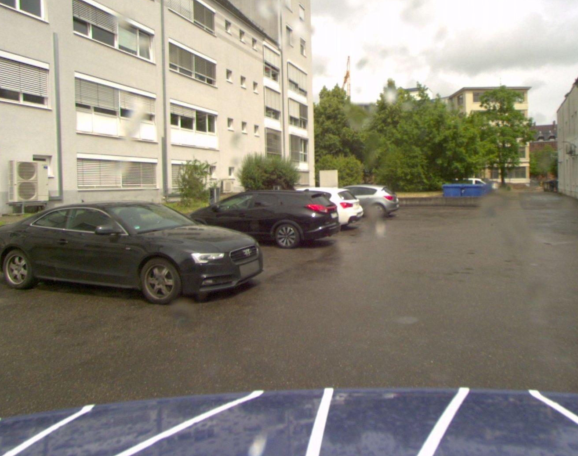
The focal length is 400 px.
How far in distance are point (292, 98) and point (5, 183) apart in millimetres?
23546

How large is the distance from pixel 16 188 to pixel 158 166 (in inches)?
273

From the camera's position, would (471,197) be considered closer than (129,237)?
No

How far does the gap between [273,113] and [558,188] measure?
35.2 meters

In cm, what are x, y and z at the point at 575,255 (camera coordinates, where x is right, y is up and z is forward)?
(620, -60, 810)

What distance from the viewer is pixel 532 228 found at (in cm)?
1254

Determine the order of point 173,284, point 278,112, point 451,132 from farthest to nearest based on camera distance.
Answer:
point 278,112 → point 451,132 → point 173,284

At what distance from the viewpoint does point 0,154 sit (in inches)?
529

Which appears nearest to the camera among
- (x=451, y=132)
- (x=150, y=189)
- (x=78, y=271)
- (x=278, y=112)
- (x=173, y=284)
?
(x=173, y=284)

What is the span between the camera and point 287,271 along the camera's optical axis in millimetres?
8187

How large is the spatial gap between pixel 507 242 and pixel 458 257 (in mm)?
2957

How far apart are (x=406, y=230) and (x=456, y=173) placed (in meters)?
20.6

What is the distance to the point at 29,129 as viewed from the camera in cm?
1412

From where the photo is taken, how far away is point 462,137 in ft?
94.8

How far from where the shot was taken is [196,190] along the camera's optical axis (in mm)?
15797

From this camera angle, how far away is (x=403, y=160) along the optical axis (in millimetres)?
29845

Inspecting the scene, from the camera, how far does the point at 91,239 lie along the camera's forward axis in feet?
19.5

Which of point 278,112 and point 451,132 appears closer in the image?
point 451,132

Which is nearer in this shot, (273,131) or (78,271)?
(78,271)

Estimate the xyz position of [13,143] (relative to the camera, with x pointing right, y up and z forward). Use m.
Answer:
(-8.76, 2.80, 13.70)

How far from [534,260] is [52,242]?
853 centimetres

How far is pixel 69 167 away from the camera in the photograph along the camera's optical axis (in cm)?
1552

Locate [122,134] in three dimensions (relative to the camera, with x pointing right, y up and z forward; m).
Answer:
(-7.05, 4.14, 17.87)
